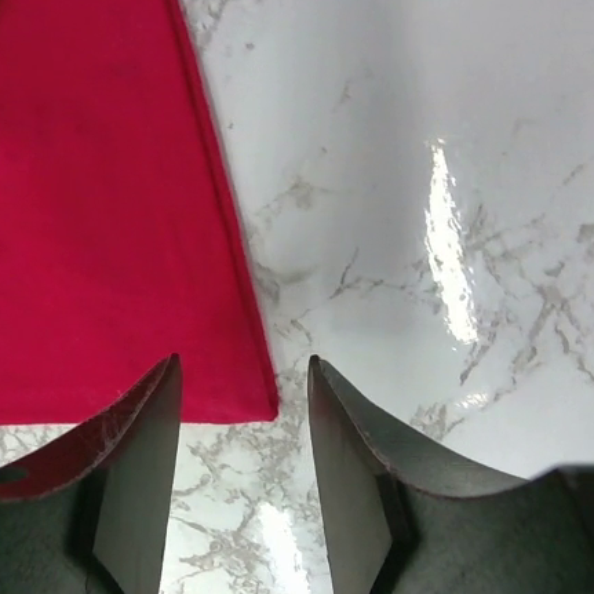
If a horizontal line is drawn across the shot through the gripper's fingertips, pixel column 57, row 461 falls below it.
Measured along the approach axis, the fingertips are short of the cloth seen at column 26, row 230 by 0.047 m.
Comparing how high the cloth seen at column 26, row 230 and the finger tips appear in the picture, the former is higher.
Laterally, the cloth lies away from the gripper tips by 0.069 m left.
